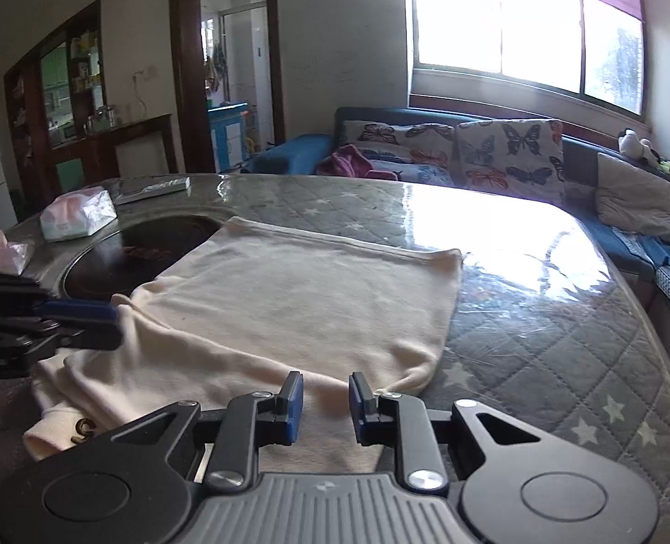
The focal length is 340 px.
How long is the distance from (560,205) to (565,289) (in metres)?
1.642

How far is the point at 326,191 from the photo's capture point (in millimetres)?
564

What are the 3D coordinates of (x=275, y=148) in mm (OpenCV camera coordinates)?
(-276, -583, 1521)

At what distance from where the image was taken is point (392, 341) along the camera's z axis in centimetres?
23.6

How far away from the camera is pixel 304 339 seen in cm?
24.1

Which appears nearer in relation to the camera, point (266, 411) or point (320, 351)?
point (266, 411)

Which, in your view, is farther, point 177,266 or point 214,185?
point 214,185

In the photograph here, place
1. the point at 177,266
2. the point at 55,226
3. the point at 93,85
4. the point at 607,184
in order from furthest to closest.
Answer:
the point at 93,85
the point at 607,184
the point at 55,226
the point at 177,266

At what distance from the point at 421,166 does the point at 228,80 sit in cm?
334.3

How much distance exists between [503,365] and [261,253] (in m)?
0.258

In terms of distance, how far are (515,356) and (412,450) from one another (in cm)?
20.3

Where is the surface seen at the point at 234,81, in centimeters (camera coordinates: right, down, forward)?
(-129.0, -254.9, 388.4)

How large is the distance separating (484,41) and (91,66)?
3.569 metres

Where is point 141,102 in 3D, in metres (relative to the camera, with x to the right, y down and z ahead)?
(-1.566, -1.433, 2.231)

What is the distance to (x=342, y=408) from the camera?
0.173 metres

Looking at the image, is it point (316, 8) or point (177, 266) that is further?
point (316, 8)

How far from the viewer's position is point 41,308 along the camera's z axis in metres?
0.156

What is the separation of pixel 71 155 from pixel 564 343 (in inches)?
105.29

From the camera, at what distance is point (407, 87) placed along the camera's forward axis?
5.941ft

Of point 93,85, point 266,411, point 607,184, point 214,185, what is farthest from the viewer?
point 93,85

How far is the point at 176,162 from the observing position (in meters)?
2.444

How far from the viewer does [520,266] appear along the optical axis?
34.5 cm

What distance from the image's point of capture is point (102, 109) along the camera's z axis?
209.0 cm
